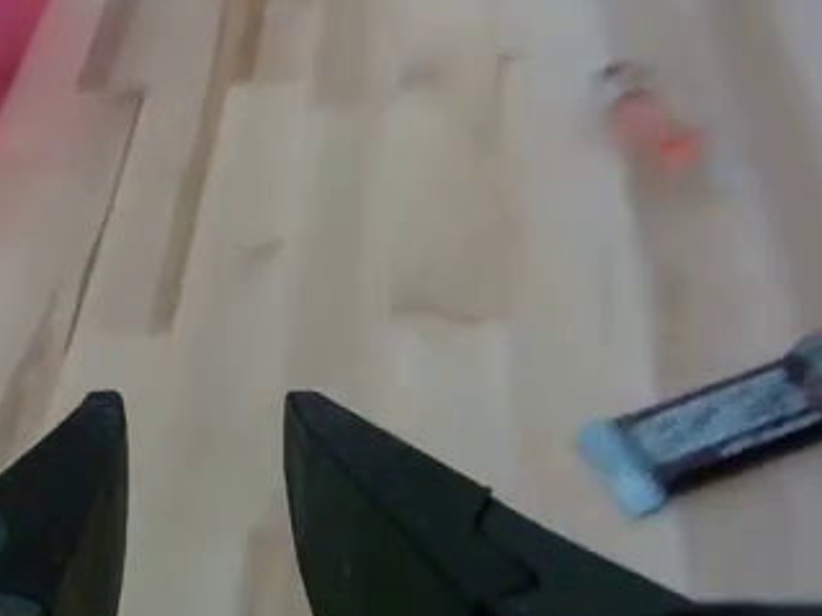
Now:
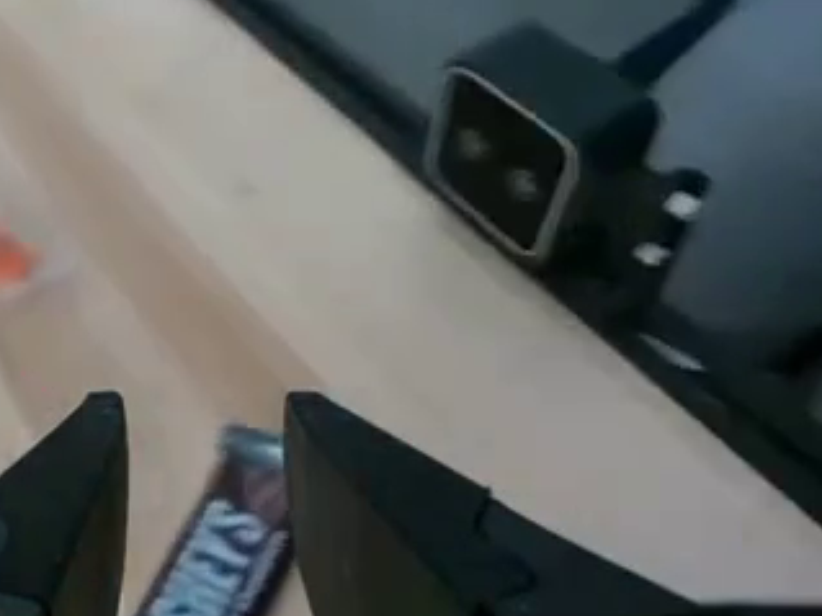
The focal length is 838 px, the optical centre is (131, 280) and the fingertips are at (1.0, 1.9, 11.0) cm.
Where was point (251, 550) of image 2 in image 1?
[789, 412]
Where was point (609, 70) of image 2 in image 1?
out of view
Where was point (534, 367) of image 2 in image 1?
out of view
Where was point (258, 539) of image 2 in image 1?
[799, 408]
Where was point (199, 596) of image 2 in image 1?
[731, 411]
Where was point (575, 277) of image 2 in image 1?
out of view
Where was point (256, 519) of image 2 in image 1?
[803, 396]
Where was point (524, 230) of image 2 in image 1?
out of view
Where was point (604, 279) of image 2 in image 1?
out of view
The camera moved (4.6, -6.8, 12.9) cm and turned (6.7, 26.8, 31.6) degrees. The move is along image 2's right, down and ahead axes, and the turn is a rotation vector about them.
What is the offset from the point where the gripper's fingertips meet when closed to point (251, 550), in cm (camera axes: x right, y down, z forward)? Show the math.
Match in image 1: (789, 412)
Lens distortion: small
Without the rotation = (789, 412) rotated by (-6.7, -26.8, -31.6) degrees = (316, 273)
Parallax in y = 273 - 550 = -277 px
Pixels from centre = 273 - 280 = -7 px
Depth = (focal length * move down - pixels from centre * move ahead) / parallax = (838 * (-6.8) - (-7) * 12.9) / (-277) = (-5698.4 - (-90.3)) / (-277) = -5608.1 / (-277) = 20.2 cm
Right of the camera = (x - centre x) * depth / focal length = (251 - 131) * 20.2 / 838 = 2.9 cm
Down from the camera = (y - centre y) * depth / focal length = (550 - 280) * 20.2 / 838 = 6.5 cm
From the fingertips = (right, down, depth) - fingertips = (2.9, 6.5, 20.2) - (1.0, 1.9, 11.0) = (1.9, 4.6, 9.2) cm
Between the fingers? no
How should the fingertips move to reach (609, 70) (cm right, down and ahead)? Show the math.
Match in image 1: out of view, so can't triangulate
Estimated depth: about 19.6 cm
Right of the camera = (x - centre x) * depth / focal length = (609 - 131) * 19.6 / 838 = 11.2 cm
Down from the camera = (y - centre y) * depth / focal length = (70 - 280) * 19.6 / 838 = -4.9 cm
From the fingertips = (right, down, depth) - fingertips = (11.2, -4.9, 19.6) - (1.0, 1.9, 11.0) = (10.2, -6.8, 8.6) cm
Between the fingers? no
